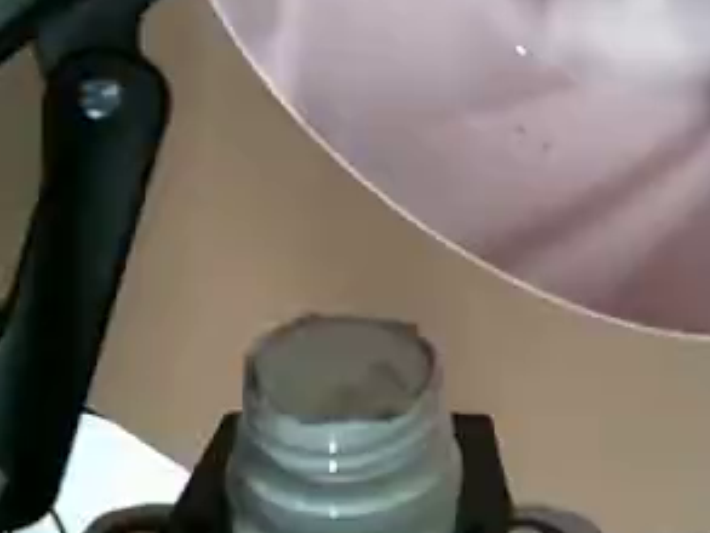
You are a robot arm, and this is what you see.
1. Is the vitamin box @ (330, 463) nearer to the camera than point (560, 480), or the other way round?
The vitamin box @ (330, 463), it seems.
2. Of the bowl @ (602, 47) and point (219, 485), which is a longer way from the camera?
The bowl @ (602, 47), it's more distant.
3. What's the straight distance from point (694, 187) over to the vitamin box @ (330, 463) in mm?
Somewhere around 103 millimeters.
4. Out of point (553, 69) and point (209, 146), which one is the farther away?
Point (209, 146) is deeper.
5. Is point (371, 224) more than 400 millimeters from where the picture was taken? (Y/N)
Y
6. What's the depth to point (694, 187) in mm?
Close to 184 millimeters.
7. What is the true 3D distance from point (219, 485) to the bowl @ (602, 47) in mm?
Approximately 125 millimeters.
